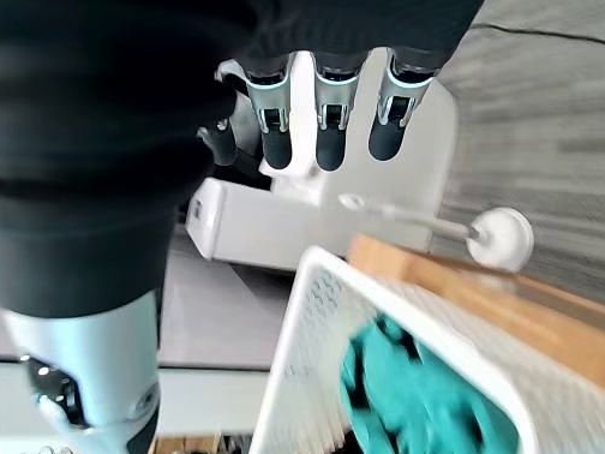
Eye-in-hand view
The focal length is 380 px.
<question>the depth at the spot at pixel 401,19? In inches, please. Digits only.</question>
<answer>2.8</answer>
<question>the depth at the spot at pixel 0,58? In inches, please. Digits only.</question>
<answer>1.6</answer>
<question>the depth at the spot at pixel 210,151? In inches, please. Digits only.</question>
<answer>2.8</answer>
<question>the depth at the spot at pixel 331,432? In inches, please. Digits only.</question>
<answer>19.3</answer>
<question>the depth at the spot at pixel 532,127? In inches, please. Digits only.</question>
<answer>32.9</answer>
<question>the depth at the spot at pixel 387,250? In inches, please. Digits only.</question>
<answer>20.4</answer>
